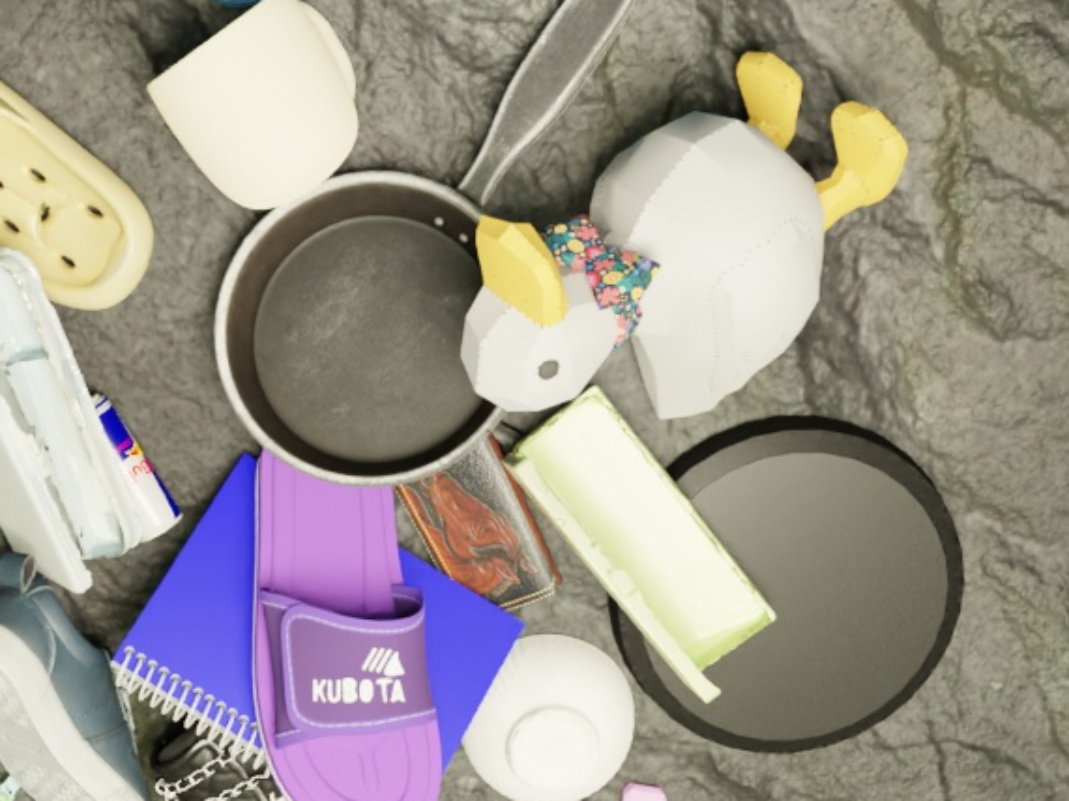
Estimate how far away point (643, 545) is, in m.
1.003
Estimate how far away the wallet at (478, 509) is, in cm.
109.2
